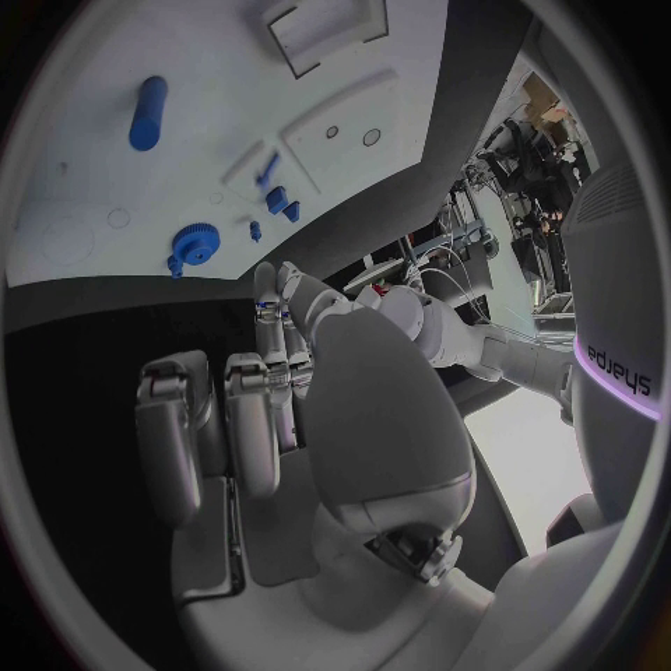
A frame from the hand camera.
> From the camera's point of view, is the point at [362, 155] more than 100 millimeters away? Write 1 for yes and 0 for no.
1
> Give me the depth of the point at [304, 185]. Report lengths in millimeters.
203 millimeters
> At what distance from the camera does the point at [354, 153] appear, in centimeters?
17.7 centimeters
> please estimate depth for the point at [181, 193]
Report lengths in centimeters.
12.1 centimeters
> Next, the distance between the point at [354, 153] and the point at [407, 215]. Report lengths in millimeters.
330 millimeters
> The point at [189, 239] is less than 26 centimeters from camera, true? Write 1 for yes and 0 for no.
1
